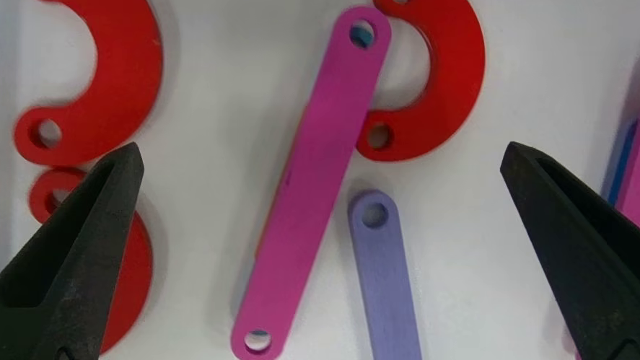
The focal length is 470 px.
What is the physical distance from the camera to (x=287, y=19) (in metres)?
0.16

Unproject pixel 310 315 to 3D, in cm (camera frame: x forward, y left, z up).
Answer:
(18.0, 0.4, -5.2)

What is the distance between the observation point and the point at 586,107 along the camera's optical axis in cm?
19.0

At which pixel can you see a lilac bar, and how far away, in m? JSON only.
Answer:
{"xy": [387, 296], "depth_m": 0.178}

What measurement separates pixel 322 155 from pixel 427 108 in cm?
4.1

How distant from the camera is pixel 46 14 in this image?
0.14m

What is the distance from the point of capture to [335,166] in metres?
0.16

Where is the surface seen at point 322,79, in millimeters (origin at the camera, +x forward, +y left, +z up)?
(157, -1, 34)

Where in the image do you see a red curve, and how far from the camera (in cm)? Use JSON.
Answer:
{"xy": [447, 65], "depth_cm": 16.7}

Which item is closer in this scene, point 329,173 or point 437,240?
point 329,173

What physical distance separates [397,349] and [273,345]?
0.05m

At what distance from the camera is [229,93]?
159 mm

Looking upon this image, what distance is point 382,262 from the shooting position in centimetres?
17.5

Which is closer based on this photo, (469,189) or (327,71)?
(327,71)

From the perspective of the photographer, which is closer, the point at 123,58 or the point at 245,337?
the point at 123,58

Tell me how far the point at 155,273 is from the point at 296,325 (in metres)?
0.06

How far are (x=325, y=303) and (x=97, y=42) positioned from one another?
0.401 ft

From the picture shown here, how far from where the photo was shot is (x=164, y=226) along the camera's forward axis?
162 millimetres

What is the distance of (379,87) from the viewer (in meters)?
0.17

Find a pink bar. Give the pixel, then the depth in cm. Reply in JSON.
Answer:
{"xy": [314, 182], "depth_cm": 16.3}
